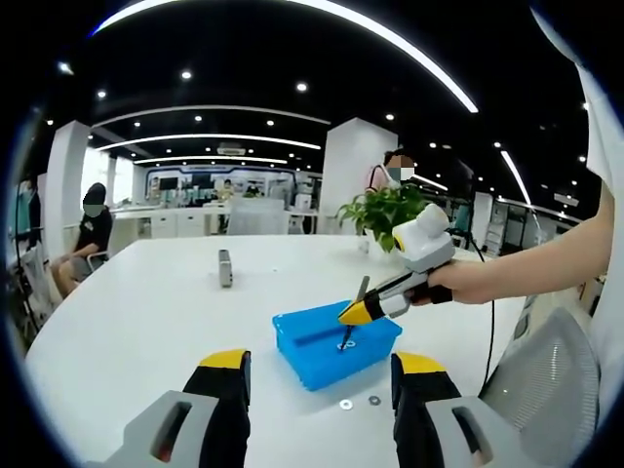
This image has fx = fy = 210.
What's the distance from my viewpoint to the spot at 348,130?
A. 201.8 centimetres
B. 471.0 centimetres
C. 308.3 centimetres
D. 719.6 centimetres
C
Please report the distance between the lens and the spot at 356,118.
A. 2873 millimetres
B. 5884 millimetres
A
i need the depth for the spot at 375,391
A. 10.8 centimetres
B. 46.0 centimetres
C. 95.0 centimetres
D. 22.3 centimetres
D
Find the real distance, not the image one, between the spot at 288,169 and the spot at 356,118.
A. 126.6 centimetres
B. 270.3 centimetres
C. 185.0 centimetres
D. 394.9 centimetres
B
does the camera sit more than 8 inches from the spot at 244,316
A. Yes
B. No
A
